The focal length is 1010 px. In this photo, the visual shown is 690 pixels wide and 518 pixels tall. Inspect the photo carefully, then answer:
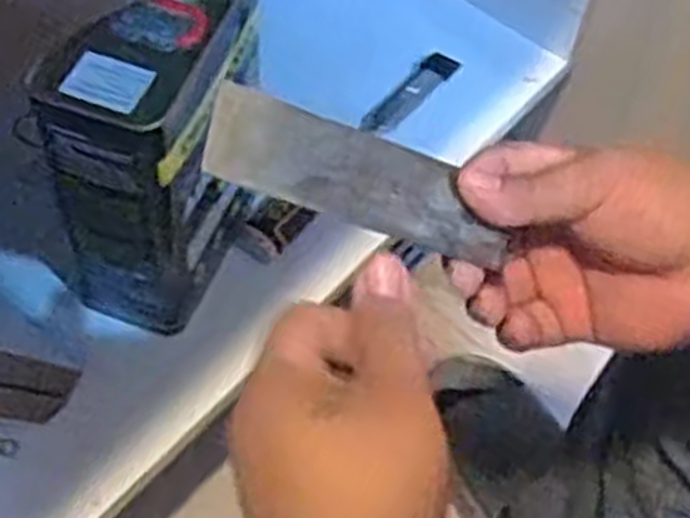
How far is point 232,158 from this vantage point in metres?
0.386

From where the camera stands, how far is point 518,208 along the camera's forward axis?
42.1 centimetres

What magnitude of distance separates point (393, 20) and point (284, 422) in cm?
69.7

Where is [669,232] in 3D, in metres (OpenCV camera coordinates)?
(0.130, -0.011, 0.406)

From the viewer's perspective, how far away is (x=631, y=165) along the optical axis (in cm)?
41.4

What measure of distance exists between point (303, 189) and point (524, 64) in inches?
23.68

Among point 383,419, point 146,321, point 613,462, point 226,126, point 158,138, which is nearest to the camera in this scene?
point 383,419

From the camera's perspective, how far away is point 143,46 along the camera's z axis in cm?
60.8

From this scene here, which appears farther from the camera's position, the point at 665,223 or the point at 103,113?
the point at 103,113

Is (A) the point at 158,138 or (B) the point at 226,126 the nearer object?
(B) the point at 226,126

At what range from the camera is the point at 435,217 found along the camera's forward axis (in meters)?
0.422

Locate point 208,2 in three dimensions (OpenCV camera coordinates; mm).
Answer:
(-89, -167, 650)

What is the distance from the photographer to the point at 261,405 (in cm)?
34.7

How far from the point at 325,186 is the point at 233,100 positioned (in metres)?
0.050

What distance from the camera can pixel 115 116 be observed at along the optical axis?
0.579 m

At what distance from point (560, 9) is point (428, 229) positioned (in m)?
0.583

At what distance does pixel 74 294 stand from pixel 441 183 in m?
0.445

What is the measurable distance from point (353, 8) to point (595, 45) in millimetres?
234

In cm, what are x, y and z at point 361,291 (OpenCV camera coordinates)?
(0.6, 1.2, 38.3)

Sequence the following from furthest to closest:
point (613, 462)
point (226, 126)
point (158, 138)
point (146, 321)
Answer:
1. point (146, 321)
2. point (613, 462)
3. point (158, 138)
4. point (226, 126)

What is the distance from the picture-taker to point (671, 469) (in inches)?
26.40

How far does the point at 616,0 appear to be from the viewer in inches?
35.85

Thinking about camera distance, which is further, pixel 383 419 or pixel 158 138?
pixel 158 138
